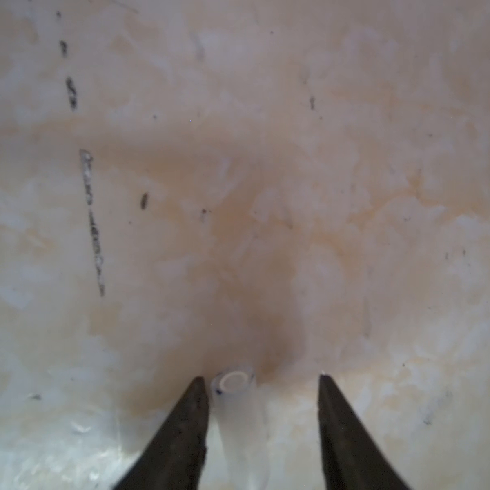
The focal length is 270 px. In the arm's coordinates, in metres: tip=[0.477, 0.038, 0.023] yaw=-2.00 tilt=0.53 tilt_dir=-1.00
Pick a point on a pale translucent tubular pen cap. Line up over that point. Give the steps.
Pale translucent tubular pen cap: pixel (237, 403)
Where the gripper would land: (257, 385)
Gap right in the image ≈ -0.008 m
Gap up in the image ≈ -0.005 m
Image right, in the arm's axes = (cos(yaw), sin(yaw)) = (cos(-2.00), sin(-2.00)) = (-0.416, -0.909)
Image up, in the arm's axes = (-sin(yaw), cos(yaw)) = (0.909, -0.416)
Move = gap right * image right + gap up * image up = -0.008 * (-0.416, -0.909) + (-0.005) * (0.909, -0.416) = (-0.001, 0.009) m
Goal = tip + move = (0.477, 0.038) + (-0.001, 0.009) = (0.476, 0.047) m
Distance to move = sqrt((-0.001)^2 + 0.009^2) = 0.009 m
Already lined up (within 0.02 m)? 0.009 < 0.02, so yes
